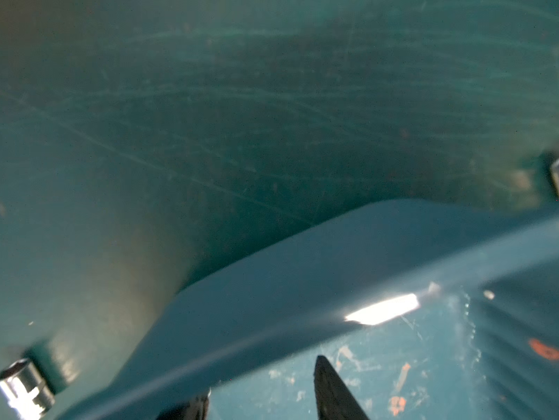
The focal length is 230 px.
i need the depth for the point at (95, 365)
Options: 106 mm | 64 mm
106 mm
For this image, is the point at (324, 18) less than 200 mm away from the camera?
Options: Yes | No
Yes
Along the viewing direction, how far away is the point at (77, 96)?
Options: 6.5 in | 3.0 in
3.0 in
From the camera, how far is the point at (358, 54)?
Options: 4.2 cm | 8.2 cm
8.2 cm
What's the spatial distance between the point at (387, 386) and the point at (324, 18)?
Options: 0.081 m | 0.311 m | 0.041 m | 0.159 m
0.159 m
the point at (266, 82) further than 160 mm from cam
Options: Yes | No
No
